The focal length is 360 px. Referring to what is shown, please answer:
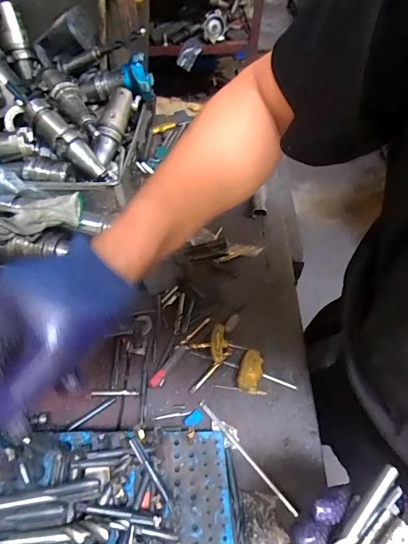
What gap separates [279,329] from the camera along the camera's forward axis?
0.519 meters

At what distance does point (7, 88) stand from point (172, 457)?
0.625 m

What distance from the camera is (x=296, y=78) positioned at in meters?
0.287

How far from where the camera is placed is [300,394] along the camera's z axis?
1.523 ft

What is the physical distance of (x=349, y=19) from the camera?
0.788 ft

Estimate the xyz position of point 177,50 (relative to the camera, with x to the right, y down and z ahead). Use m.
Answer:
(-0.108, -0.876, 1.429)

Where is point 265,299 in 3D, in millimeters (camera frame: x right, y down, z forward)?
(90, 41, 549)

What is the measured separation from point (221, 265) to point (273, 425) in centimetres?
24.4

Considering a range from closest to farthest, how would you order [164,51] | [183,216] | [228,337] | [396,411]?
[183,216] → [396,411] → [228,337] → [164,51]

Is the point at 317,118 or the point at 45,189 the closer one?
the point at 317,118

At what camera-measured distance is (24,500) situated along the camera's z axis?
32.7 cm

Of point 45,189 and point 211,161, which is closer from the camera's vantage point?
point 211,161

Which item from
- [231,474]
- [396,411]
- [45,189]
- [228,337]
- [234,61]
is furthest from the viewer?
[234,61]

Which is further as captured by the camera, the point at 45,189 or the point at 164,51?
the point at 164,51

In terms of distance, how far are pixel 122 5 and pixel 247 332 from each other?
0.635 m

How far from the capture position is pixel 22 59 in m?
0.732

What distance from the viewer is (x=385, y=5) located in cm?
21.3

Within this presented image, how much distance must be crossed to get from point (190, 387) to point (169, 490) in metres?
0.123

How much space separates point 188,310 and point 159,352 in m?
0.077

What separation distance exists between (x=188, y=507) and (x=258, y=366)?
0.181m

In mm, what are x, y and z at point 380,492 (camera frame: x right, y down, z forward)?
(120, 150, 256)

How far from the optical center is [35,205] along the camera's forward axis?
20.72 inches

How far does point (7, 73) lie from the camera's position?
69.6 cm
